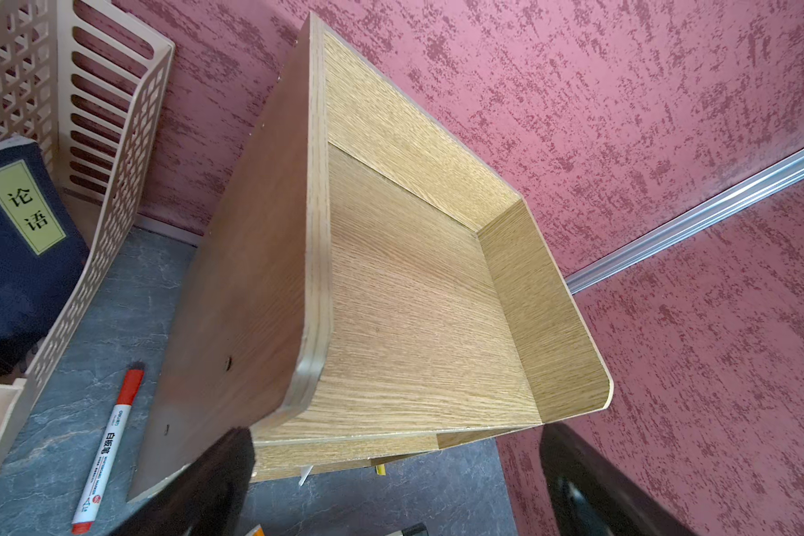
Distance and direction, both horizontal and vertical, from the gripper's aim to the red marker at (99,476)? A rough figure will do.
Left by 0.30 m / down by 0.23 m
How far into the scene is the red marker at (99,476), counting from the camera? A rough figure will do.
0.31 m
Along the line the hand is pointing, how far ahead of the fingertips does the navy booklet at (45,241) lie? A rough figure will do.
0.23 m
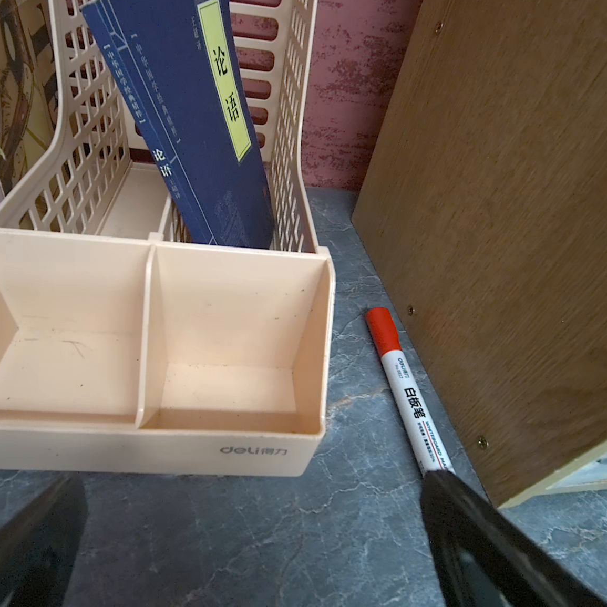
Distance and direction, both horizontal and vertical, from the gripper's aim to the navy booklet at (161,25)? A rough figure will do.
Left by 0.05 m / up by 0.12 m
How far into the scene is the beige slotted file organizer at (95,347), counting from the camera? A rough figure will do.
0.19 m
Along the line the hand is pointing, how far ahead of the fingertips does the navy booklet at (161,25) lie? A rough figure will do.
0.16 m
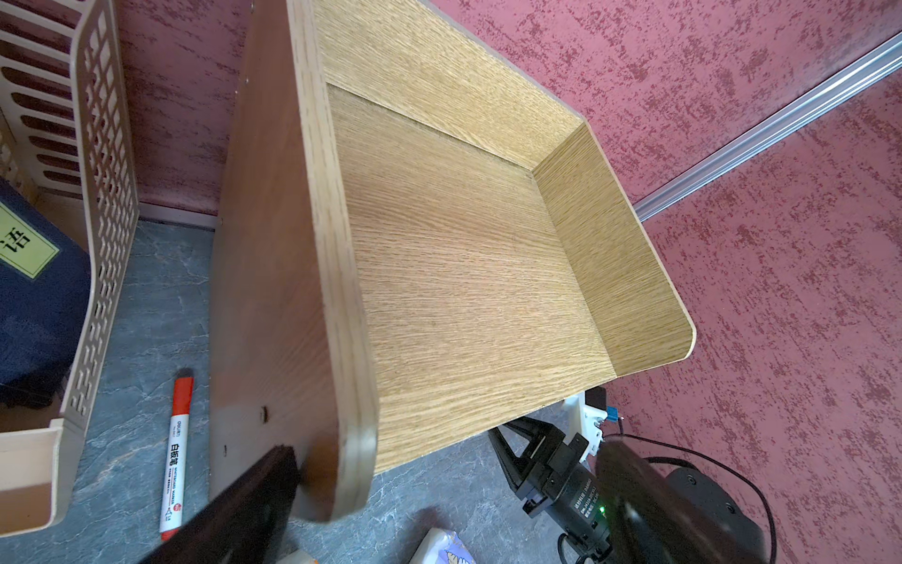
Distance and direction, both horizontal and vertical, from the gripper's aim to the red marker at (174,478)? A rough figure will do.
Left by 0.28 m / down by 0.23 m
How far into the scene is the red marker at (174,478), counting from the camera? A rough figure will do.
0.32 m
